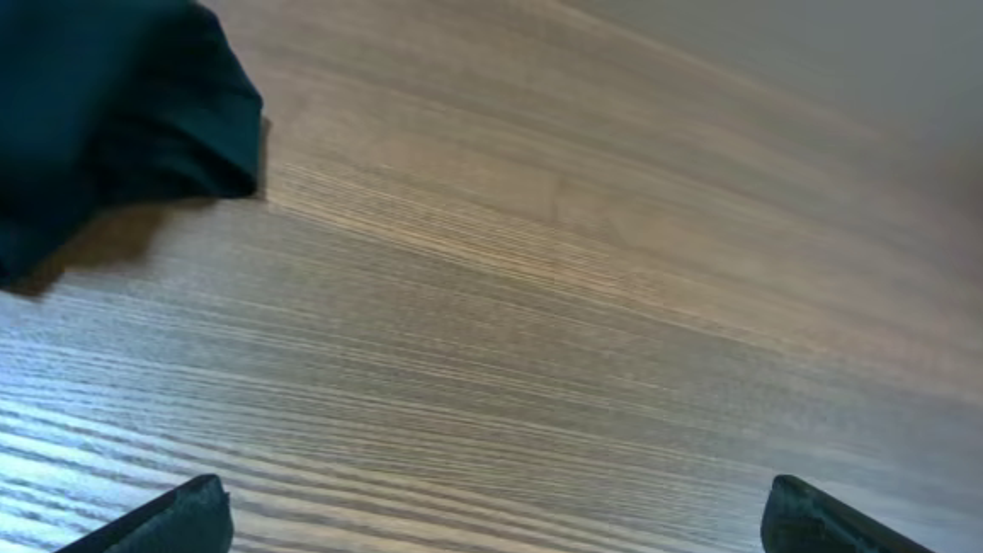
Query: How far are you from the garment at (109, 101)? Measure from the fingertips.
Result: 8.8in
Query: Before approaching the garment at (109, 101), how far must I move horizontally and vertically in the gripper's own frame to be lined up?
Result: 6.0in left and 2.0in up
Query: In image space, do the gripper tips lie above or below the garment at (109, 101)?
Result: below
